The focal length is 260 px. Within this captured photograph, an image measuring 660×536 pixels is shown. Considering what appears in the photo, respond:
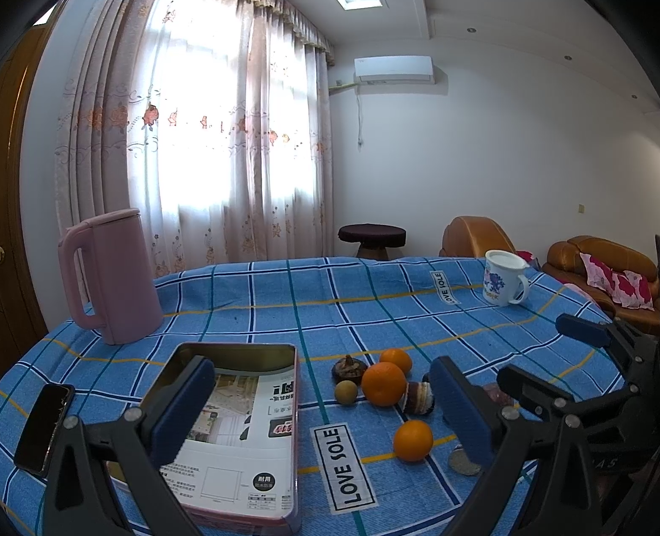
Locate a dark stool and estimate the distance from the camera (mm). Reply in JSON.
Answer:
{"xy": [372, 236], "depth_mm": 2148}

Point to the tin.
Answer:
[291, 418]

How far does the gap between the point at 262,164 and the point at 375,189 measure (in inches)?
53.77

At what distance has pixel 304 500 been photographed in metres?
0.139

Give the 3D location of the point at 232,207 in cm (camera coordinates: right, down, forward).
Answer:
(-56.3, -35.7, 139.8)

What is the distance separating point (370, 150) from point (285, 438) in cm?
268.0

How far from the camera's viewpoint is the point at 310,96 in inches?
78.44

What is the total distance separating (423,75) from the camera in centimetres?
189.3

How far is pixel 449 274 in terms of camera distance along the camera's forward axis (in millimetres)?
531

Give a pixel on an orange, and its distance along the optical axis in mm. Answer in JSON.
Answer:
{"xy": [413, 440], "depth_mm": 169}

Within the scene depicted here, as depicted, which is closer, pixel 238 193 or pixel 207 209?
pixel 207 209

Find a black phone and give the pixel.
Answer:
[42, 427]

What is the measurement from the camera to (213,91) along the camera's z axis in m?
1.048

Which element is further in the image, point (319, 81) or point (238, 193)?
point (319, 81)

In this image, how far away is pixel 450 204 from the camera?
7.619ft

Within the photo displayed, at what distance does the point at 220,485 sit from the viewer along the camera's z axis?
0.141 meters

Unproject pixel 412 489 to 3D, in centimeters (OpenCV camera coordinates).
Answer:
(7.0, 17.6, 14.3)

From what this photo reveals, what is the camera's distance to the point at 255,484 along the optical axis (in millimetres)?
149

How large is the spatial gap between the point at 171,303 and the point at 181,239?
2.548 ft

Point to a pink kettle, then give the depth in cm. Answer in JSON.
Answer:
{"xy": [110, 278], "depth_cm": 29.8}

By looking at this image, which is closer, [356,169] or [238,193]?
[238,193]

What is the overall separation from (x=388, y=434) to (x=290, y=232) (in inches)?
73.48
